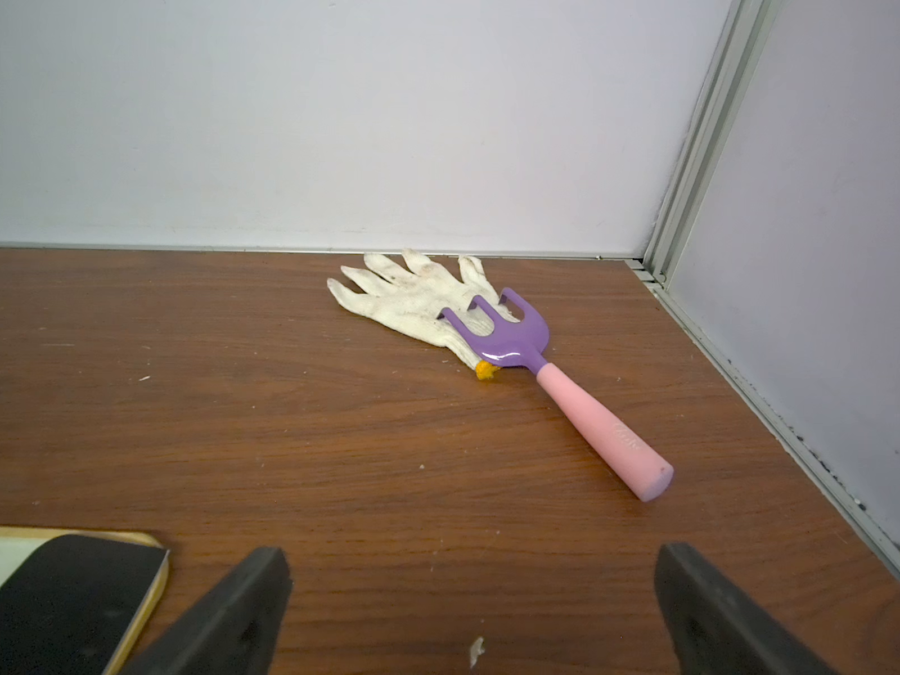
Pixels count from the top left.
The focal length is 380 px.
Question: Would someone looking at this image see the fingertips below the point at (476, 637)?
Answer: No.

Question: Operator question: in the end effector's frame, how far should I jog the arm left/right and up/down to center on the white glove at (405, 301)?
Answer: 0.053 m left, 0.050 m down.

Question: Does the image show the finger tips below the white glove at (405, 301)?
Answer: Yes.

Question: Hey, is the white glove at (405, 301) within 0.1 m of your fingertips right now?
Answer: No.

